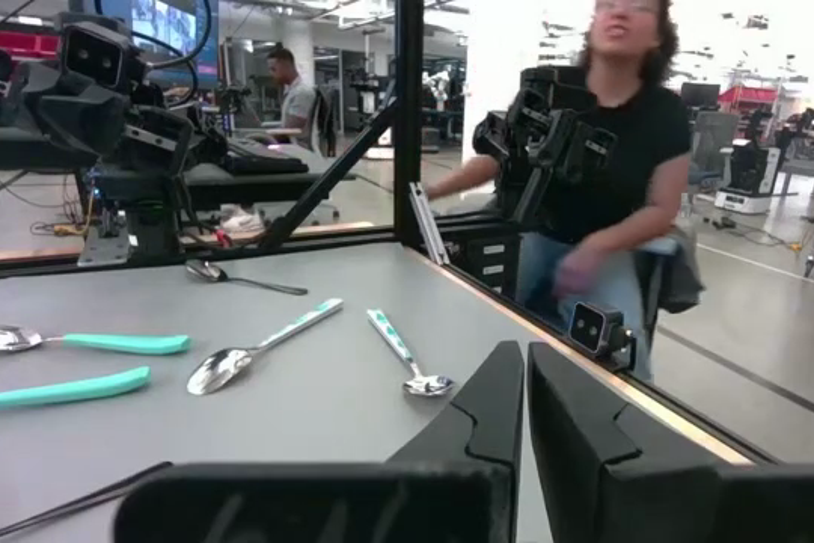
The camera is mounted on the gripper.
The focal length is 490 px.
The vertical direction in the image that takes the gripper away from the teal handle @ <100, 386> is up.
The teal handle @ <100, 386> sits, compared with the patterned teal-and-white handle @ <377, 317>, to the left in the photo.
